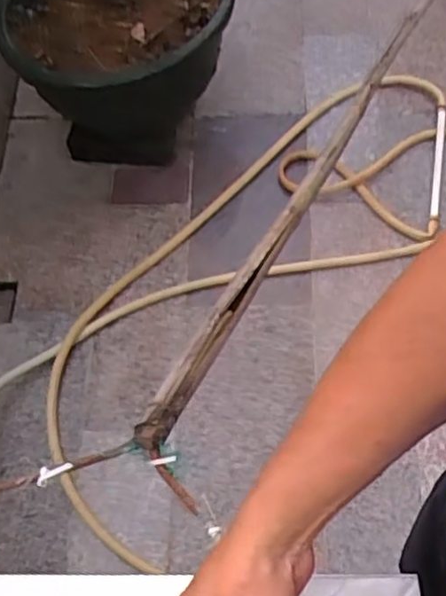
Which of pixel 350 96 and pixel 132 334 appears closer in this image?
pixel 132 334

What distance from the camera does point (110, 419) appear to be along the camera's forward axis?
54.87 inches

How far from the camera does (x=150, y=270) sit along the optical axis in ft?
5.10

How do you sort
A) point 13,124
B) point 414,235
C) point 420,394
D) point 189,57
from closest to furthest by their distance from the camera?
point 420,394 → point 189,57 → point 414,235 → point 13,124

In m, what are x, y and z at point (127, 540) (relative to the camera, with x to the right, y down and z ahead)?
(-0.187, 0.472, 1.263)

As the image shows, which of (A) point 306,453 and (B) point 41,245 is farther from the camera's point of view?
(B) point 41,245

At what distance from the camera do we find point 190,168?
5.564 feet

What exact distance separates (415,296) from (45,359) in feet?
3.96

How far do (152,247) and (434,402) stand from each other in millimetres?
1291

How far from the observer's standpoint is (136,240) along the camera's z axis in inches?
64.31

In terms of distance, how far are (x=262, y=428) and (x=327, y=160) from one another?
60.0cm

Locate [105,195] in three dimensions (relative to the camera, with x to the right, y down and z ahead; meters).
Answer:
(-0.287, -0.247, 1.673)

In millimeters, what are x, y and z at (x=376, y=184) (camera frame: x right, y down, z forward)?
(388, -282, 1696)

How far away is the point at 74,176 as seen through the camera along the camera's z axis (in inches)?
67.64

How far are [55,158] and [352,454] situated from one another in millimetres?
1495

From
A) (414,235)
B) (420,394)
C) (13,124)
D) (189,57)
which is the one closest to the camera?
(420,394)

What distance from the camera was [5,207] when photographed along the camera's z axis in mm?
1690

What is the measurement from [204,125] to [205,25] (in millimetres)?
318

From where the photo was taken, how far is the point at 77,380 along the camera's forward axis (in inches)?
56.92

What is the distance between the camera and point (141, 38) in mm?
1459

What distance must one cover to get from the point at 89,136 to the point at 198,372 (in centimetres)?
112.1

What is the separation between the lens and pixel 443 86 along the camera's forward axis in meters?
1.84

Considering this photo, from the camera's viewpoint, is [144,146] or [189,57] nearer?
[189,57]
